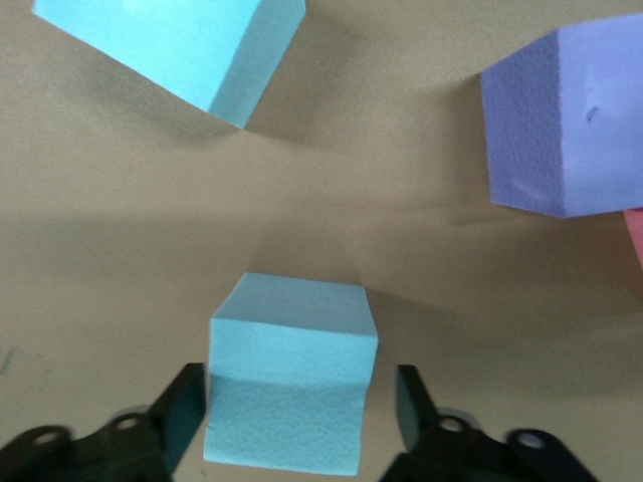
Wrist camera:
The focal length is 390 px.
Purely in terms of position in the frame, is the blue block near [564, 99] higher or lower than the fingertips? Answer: Higher
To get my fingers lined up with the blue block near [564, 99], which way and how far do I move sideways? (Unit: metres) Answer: 0.085 metres right
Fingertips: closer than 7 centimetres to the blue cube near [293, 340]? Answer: Yes
